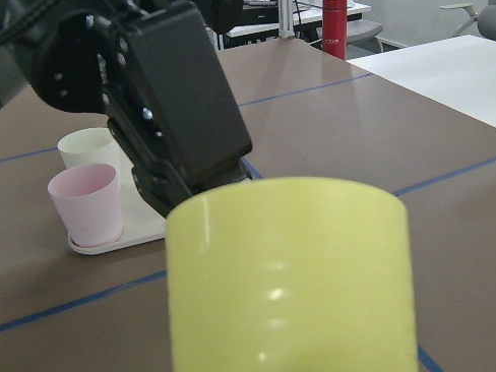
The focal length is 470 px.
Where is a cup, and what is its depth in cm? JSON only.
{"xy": [290, 286], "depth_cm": 11.4}
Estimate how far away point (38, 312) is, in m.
0.48
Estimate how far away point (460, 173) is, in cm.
65.5
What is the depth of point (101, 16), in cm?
18.5
